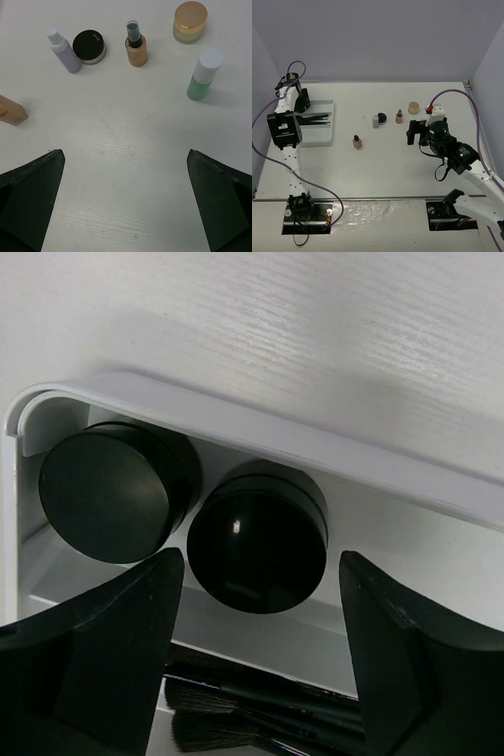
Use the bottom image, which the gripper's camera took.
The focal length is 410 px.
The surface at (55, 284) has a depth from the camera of 14.7cm.
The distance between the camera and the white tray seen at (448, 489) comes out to 12.9cm.
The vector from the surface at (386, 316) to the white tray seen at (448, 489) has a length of 5.9cm.
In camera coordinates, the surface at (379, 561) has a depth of 16.0cm.
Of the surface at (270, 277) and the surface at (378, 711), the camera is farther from the surface at (270, 277).
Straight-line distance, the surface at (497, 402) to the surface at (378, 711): 10.7cm.
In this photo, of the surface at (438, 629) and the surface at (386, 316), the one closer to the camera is the surface at (438, 629).
